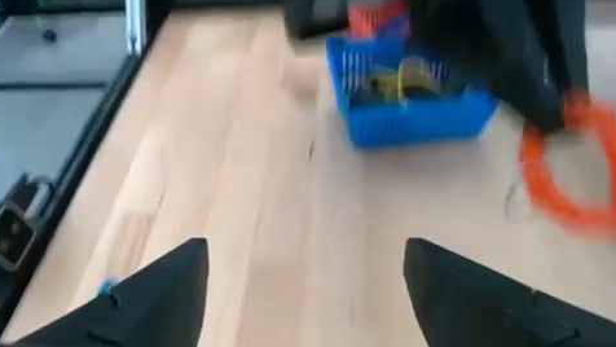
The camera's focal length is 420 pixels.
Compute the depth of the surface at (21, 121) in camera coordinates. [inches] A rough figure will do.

Close to 71in.

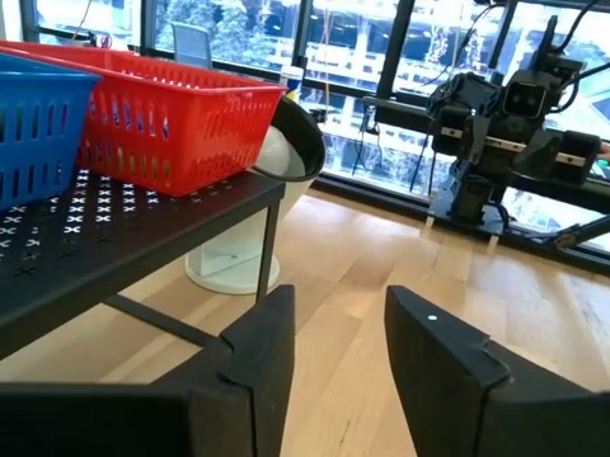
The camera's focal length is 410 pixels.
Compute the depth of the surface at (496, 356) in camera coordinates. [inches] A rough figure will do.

Close to 3in.

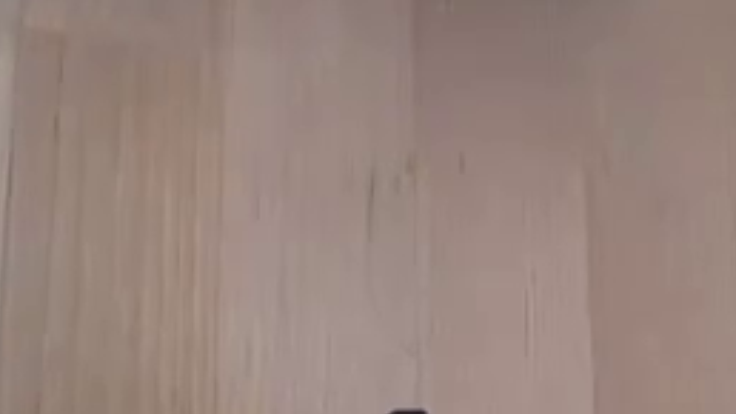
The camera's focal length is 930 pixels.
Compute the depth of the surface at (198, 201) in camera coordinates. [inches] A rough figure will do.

Close to 9in.

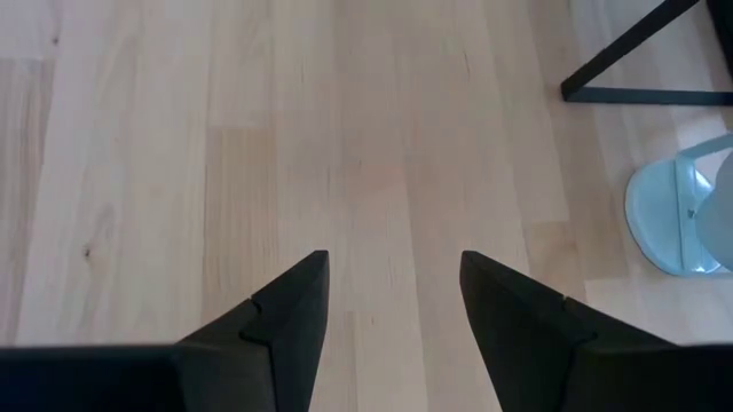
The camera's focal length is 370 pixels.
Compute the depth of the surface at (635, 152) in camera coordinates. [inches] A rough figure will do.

Close to 13in.

